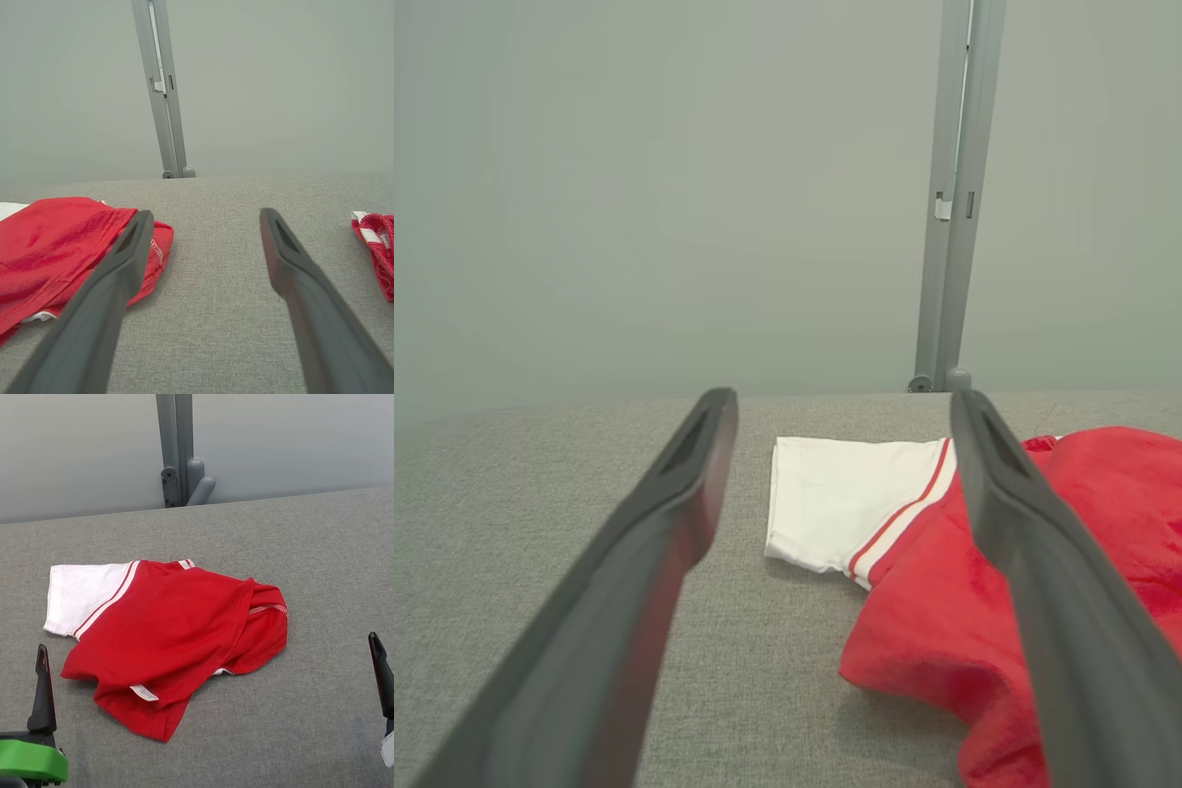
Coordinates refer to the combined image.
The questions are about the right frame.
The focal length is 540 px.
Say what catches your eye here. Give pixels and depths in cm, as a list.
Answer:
- garment [1166, 525]: 23.1 cm

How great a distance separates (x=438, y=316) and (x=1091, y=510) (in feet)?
2.70

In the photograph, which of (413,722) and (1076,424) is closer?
(413,722)

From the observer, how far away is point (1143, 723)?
0.168 feet

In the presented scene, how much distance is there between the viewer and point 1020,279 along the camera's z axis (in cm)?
72.5

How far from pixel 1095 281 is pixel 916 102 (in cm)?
35.9

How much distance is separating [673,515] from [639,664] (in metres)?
0.02

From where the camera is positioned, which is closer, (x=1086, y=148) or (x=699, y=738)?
(x=699, y=738)

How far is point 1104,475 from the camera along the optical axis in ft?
0.83

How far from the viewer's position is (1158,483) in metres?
0.25

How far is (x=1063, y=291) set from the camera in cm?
73.1

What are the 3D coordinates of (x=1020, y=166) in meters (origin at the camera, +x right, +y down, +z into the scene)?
(0.299, -0.293, 0.653)

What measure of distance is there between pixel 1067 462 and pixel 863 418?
7.64 inches

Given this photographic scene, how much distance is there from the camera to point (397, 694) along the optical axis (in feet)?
0.80

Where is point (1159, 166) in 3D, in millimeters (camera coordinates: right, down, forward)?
(486, -298, 645)

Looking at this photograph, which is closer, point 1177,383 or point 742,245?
point 742,245

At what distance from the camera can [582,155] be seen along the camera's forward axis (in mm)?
651

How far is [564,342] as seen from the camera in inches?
30.30
